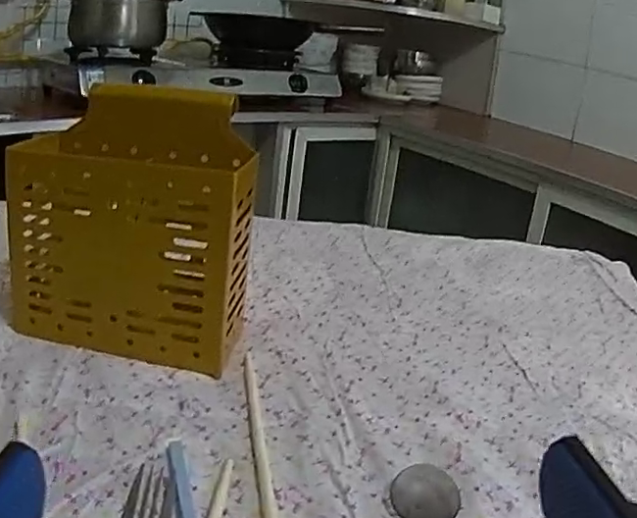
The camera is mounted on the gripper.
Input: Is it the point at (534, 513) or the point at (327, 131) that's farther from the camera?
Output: The point at (327, 131)
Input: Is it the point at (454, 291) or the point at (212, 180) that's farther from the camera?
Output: The point at (454, 291)
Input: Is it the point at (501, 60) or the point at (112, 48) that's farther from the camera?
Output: The point at (501, 60)
